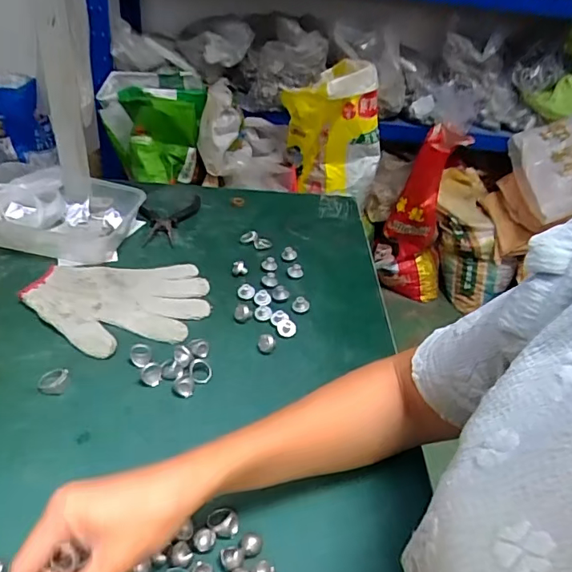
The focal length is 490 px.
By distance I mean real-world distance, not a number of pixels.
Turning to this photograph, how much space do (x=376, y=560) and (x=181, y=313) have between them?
0.329 metres

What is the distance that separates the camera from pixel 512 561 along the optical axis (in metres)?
0.211

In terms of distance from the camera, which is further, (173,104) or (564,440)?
(173,104)

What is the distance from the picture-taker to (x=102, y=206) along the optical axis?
2.607 ft

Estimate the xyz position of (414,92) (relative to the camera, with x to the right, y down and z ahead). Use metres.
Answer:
(0.486, -0.731, 1.866)

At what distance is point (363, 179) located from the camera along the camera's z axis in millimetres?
1682

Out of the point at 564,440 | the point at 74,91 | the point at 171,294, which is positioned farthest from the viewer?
the point at 74,91

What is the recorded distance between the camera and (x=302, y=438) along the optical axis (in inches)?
14.19

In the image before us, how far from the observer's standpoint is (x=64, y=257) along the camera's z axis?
0.652 metres

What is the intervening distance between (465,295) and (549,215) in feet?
1.457

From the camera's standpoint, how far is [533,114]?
1968 millimetres

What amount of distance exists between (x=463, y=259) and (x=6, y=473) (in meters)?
1.786

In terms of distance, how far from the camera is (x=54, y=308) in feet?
1.827

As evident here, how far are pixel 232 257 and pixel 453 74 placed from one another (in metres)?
1.551

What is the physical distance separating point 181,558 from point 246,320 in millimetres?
271

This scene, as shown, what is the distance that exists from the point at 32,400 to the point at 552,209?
164.1cm

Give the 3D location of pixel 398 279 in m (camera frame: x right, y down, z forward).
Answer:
(0.435, -0.023, 1.909)

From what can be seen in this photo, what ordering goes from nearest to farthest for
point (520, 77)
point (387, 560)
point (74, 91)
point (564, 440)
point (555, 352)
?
point (564, 440) → point (555, 352) → point (387, 560) → point (74, 91) → point (520, 77)

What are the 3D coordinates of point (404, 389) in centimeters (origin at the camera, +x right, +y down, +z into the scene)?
(9.6, 8.4, 40.2)

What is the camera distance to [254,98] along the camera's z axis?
1741 millimetres

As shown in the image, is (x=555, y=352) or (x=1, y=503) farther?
(x=1, y=503)

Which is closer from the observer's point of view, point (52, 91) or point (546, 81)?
point (52, 91)

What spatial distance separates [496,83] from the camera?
73.81 inches
